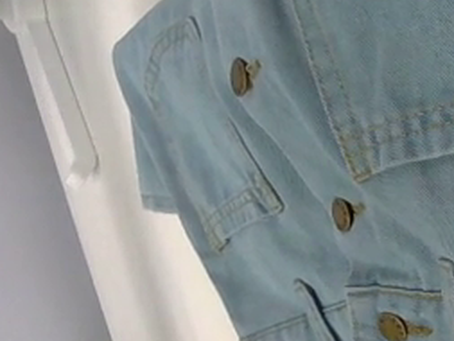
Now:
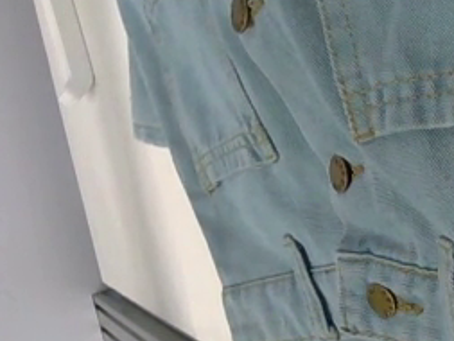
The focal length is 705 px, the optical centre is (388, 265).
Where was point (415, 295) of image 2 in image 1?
[423, 317]
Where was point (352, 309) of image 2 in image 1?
[365, 340]
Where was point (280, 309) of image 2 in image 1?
out of view
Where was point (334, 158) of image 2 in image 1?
[336, 201]
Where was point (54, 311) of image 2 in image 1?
out of view
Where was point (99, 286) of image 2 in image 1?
out of view
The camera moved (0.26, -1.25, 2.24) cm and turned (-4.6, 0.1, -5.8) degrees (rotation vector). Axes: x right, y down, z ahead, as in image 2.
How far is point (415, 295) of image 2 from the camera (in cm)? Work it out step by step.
Match in image 1: (423, 317)
Lens distortion: small
Without the rotation = (423, 317) rotated by (4.6, -0.1, 5.8) degrees = (419, 264)
Parallax in y = 264 - 295 = -31 px
Pixels from centre = 264 - 265 = -1 px
Depth = (focal length × move down - pixels from centre × move ahead) / parallax = (705 × (-1.25) - (-1) × 2.24) / (-31) = (-881.25 - (-2.24)) / (-31) = -879.01 / (-31) = 28.4 cm
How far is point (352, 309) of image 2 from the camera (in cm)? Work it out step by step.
Match in image 1: (365, 340)
Lens distortion: small
Without the rotation = (365, 340) rotated by (4.6, -0.1, 5.8) degrees = (359, 280)
Parallax in y = 280 - 309 = -29 px
Pixels from centre = 280 - 265 = 15 px
Depth = (focal length × move down - pixels from centre × move ahead) / parallax = (705 × (-1.25) - 15 × 2.24) / (-29) = (-881.25 - 33.6) / (-29) = -914.85 / (-29) = 31.5 cm
